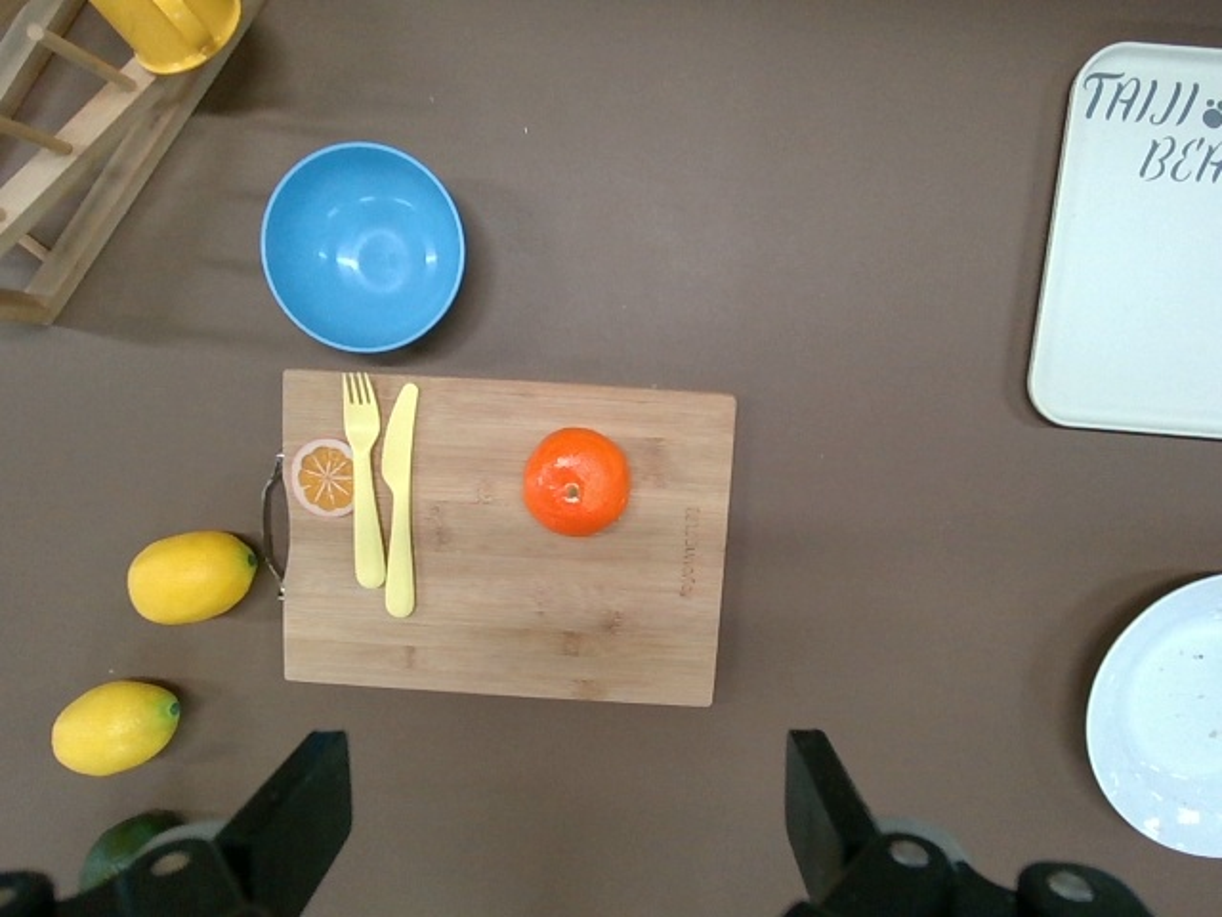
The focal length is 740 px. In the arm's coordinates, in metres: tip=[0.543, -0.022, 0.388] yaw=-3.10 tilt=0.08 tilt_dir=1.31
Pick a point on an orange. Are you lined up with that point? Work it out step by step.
Orange: at (579, 478)
Where the gripper would land: (612, 482)
Gap right in the image ≈ -0.022 m
Gap up in the image ≈ 0.004 m
Image right, in the arm's axes = (cos(yaw), sin(yaw)) = (cos(-3.10), sin(-3.10)) = (-0.999, -0.042)
Image up, in the arm's axes = (-sin(yaw), cos(yaw)) = (0.042, -0.999)
Move = gap right × image right + gap up × image up = -0.022 × (-0.999, -0.042) + 0.004 × (0.042, -0.999) = (0.022, -0.003) m
Target = tip + move = (0.543, -0.022) + (0.022, -0.003) = (0.565, -0.025) m
Length of the move = √(0.022² + (-0.003)²) = 0.022 m
Lined up (within 0.02 m)? 0.022 ≥ 0.02, so no
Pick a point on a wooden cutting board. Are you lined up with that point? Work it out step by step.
Wooden cutting board: at (527, 612)
Where the gripper would land: (612, 482)
Gap right in the image ≈ -0.069 m
Gap up in the image ≈ -0.107 m
Image right, in the arm's axes = (cos(yaw), sin(yaw)) = (cos(-3.10), sin(-3.10)) = (-0.999, -0.042)
Image up, in the arm's axes = (-sin(yaw), cos(yaw)) = (0.042, -0.999)
Move = gap right × image right + gap up × image up = -0.069 × (-0.999, -0.042) + (-0.107) × (0.042, -0.999) = (0.064, 0.110) m
Target = tip + move = (0.543, -0.022) + (0.064, 0.110) = (0.607, 0.088) m
Length of the move = √(0.064² + 0.110²) = 0.127 m
Lined up (within 0.02 m)? 0.127 ≥ 0.02, so no
